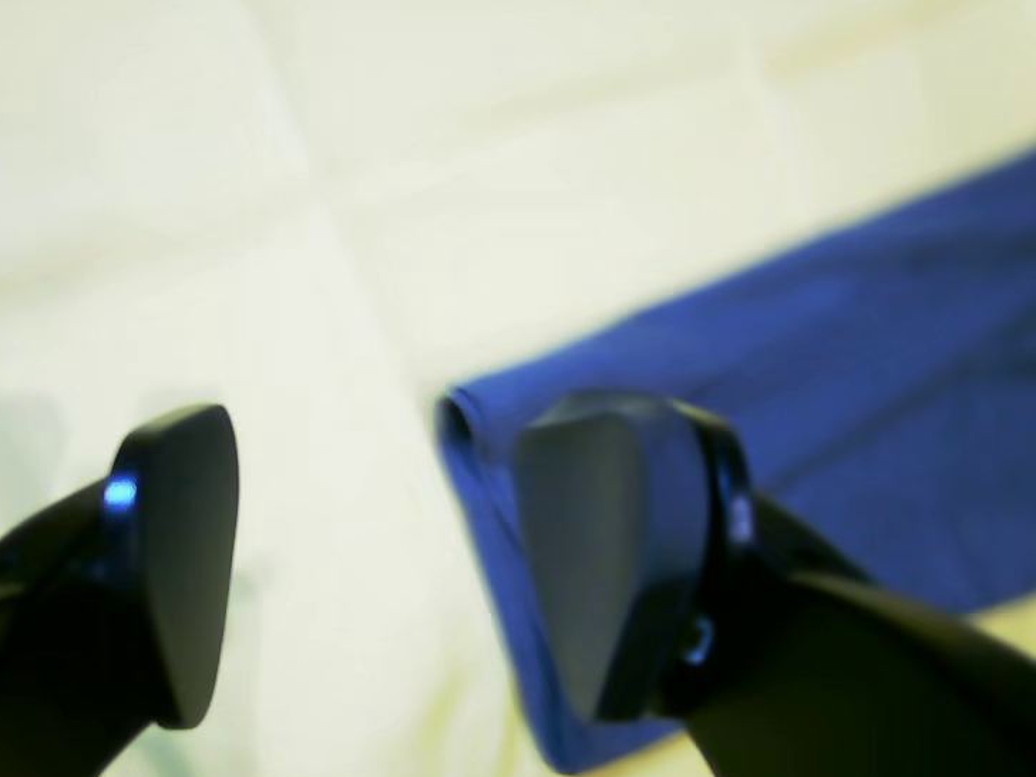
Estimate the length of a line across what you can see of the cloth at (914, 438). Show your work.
Actual size ≈ 19.1 cm
Edges: (828, 237), (987, 607)
Apparent size = √((987 - 828)² + (607 - 237)²) = 403 px
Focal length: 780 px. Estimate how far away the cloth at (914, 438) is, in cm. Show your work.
Distance from the camera = focal length × actual size / apparent size = 780 × 19.1 / 403 = 37.0 cm
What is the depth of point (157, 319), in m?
0.279
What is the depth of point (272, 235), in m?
0.291
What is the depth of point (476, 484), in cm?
30.8
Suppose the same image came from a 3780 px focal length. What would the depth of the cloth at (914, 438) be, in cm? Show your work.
Distance from the camera = focal length × actual size / apparent size = 3780 × 19.1 / 403 = 179.2 cm
